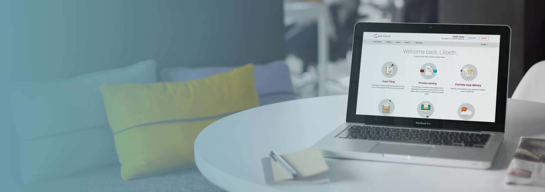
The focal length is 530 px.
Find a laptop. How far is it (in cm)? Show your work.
Pixel: (425, 96)
Opposite edges: (317, 143), (507, 69)
Size in the image = √((507 - 317)² + (143 - 69)²) = 204 px
Real size ≈ 40.3 cm
Distance = focal length × real size / size in the image = 530 × 40.3 / 204 = 104.7 cm
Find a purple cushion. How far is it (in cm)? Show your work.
Pixel: (262, 73)
Opposite edges: (161, 71), (291, 85)
Size in the image = √((291 - 161)² + (85 - 71)²) = 131 px
Real size ≈ 48.1 cm
Distance = focal length × real size / size in the image = 530 × 48.1 / 131 = 194.6 cm
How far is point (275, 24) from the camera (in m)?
2.253
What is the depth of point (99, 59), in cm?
176.6
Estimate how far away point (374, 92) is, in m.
1.091
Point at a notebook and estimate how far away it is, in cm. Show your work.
Pixel: (301, 164)
Opposite edges: (264, 171), (327, 165)
Size in the image = √((327 - 264)² + (171 - 165)²) = 63 px
Real size ≈ 10.2 cm
Distance = focal length × real size / size in the image = 530 × 10.2 / 63 = 85.8 cm
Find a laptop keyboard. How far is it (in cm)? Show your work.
Pixel: (416, 136)
Opposite edges: (339, 135), (487, 140)
Size in the image = √((487 - 339)² + (140 - 135)²) = 148 px
Real size ≈ 27.5 cm
Distance = focal length × real size / size in the image = 530 × 27.5 / 148 = 98.5 cm
